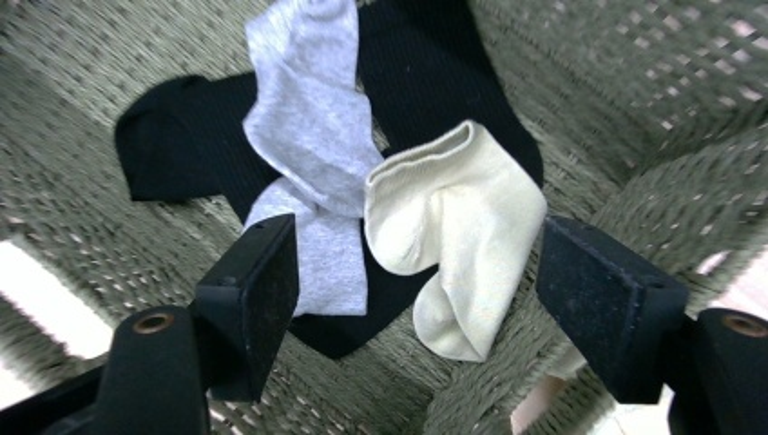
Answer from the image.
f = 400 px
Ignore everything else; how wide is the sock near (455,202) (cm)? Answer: roughly 8.2 cm
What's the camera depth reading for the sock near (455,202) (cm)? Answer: roughly 21.8 cm
